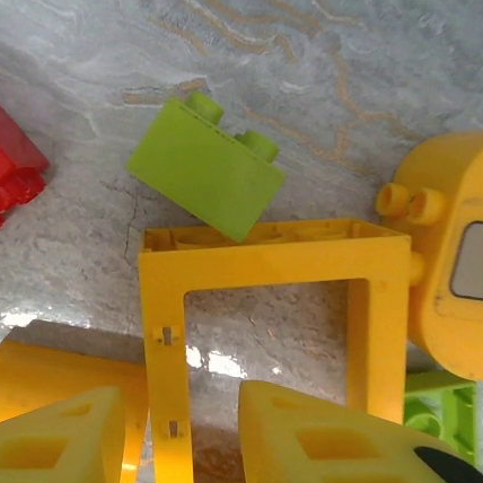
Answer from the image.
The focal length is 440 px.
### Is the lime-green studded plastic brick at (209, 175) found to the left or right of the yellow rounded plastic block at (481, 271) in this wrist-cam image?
Left.

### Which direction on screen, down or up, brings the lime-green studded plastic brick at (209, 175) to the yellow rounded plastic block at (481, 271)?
Down.

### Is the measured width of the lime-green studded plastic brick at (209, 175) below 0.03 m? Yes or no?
Yes.

